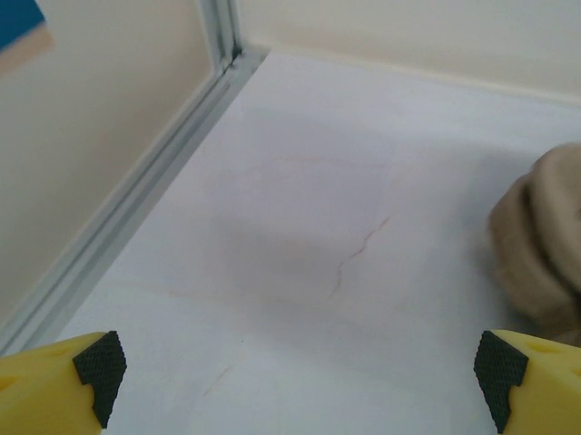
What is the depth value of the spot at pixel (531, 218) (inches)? Approximately 8.6 in.
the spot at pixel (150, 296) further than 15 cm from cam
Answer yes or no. yes
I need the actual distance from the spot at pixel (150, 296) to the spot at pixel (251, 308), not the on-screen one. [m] The distance is about 0.081 m.
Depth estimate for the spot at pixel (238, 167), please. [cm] Close to 35.6 cm.
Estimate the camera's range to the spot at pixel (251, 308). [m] It's roughly 0.271 m from the lens.
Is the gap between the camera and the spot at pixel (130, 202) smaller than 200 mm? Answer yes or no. no
